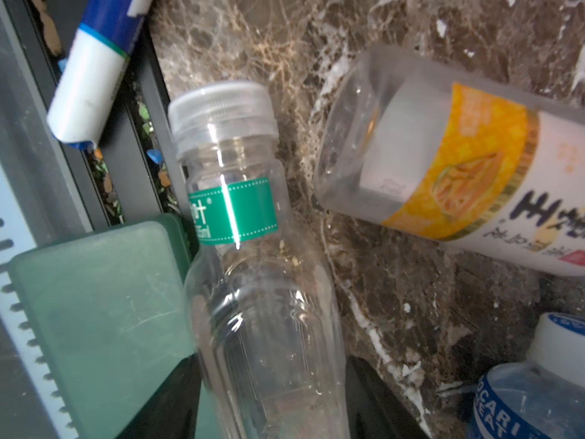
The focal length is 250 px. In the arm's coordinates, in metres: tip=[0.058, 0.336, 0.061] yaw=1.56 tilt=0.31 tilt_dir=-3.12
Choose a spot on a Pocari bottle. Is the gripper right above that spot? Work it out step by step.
Pocari bottle: pixel (553, 398)
Going straight down, the gripper lands at: (268, 308)
Offset right in the picture: about 0.130 m
Offset up in the picture: about -0.023 m
Picture right, in the arm's axes = (cos(yaw), sin(yaw)) = (cos(1.56), sin(1.56)) = (0.011, 1.000)
Picture up, in the arm's axes = (-sin(yaw), cos(yaw)) = (-1.000, 0.011)
Move = offset right * picture right + offset up * picture up = 0.130 * (0.011, 1.000) + (-0.023) * (-1.000, 0.011) = (0.024, 0.130) m
Goal = tip + move = (0.058, 0.336) + (0.024, 0.130) = (0.082, 0.466) m
Distance to move = sqrt(0.024^2 + 0.130^2) = 0.132 m
Lined up (within 0.02 m)? 0.132 >= 0.02, so no
